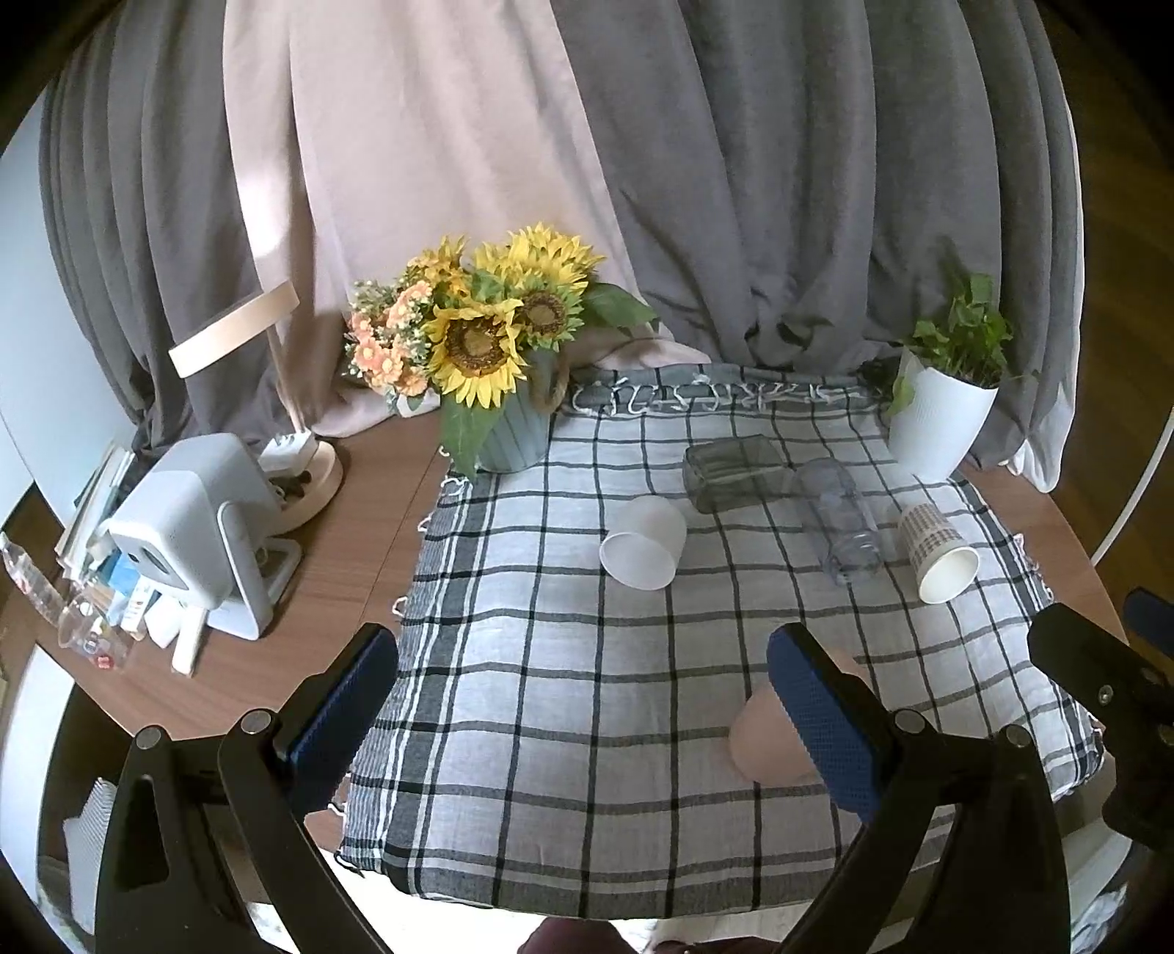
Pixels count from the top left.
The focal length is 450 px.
After a quarter turn to the right, which edge would the white potted plant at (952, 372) be closer to, the bottom or top?
(A) bottom
(B) top
A
If the picture were mirrored top-to-bottom, would the white cup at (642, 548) then sit nearer the top edge than the white potted plant?
(A) no
(B) yes
B
Which would a vertical shutter slit moving right-to-left across the frame expose last, the white potted plant or the white cup?
(A) the white potted plant
(B) the white cup
B
Calling sorted(objects, key=lambda o: o.y) on pixel coordinates with y pointing down, which is last, the white cup or the white potted plant?
(A) the white cup
(B) the white potted plant
A
